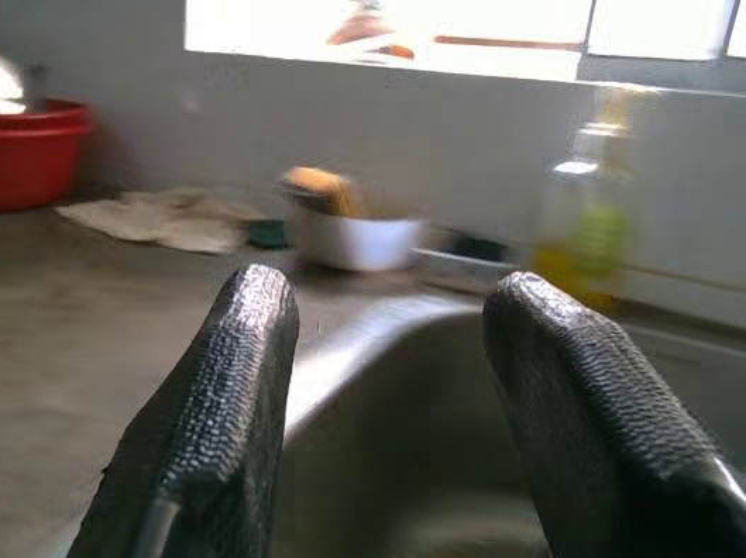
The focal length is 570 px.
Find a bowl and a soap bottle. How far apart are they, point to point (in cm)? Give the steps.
Bowl: pixel (350, 244), depth ≈ 51.6 cm
Soap bottle: pixel (588, 199), depth ≈ 46.5 cm
Offset in the image plane ≈ 19.6 cm
Depth offset = 51.6 − 46.5 = 5.1 cm
Total distance = √(offset in the image plane² + depth offset²) = √(19.6² + 5.1²) = 20.3 cm
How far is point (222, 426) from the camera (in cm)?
6.1
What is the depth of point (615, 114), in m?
0.458
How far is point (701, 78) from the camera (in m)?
0.528
